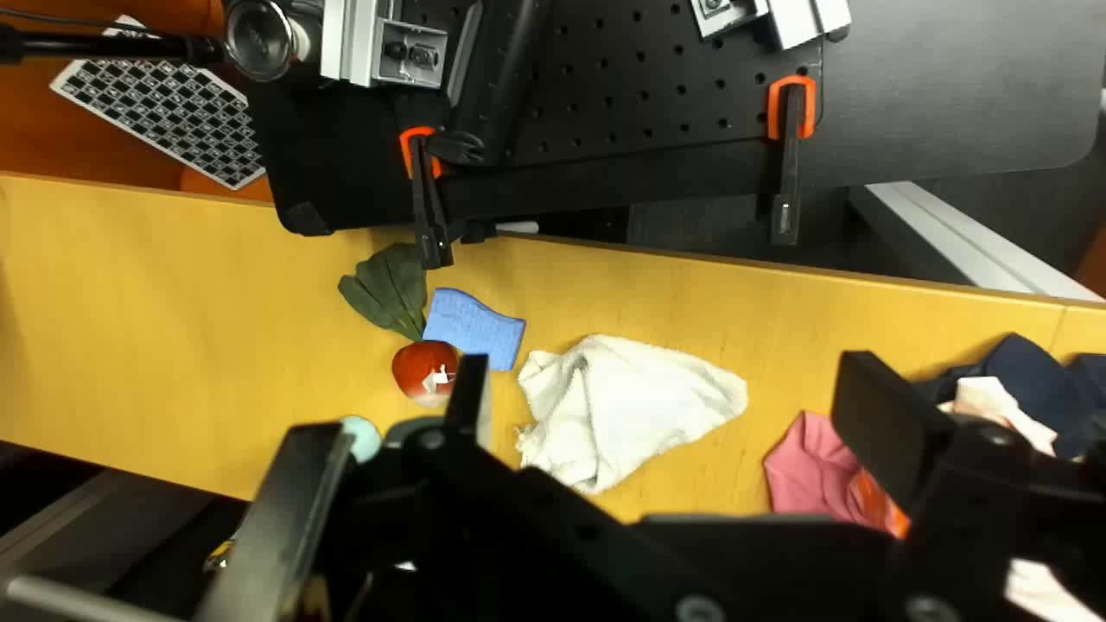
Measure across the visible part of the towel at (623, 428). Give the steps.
Physical size ≈ 16.0 cm
Edge pixels: (609, 488), (644, 343)
Size in the image = sqrt((644 - 609)^2 + (488 - 343)^2) = 149 px
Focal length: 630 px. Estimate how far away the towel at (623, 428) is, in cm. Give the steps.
Depth = focal length * physical size / size in the image = 630 * 16.0 / 149 = 67.7 cm
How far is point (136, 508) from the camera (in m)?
1.18
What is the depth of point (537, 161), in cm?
50.6
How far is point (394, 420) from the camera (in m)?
0.83
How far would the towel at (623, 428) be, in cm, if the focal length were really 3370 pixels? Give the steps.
Depth = focal length * physical size / size in the image = 3370 * 16.0 / 149 = 361.9 cm
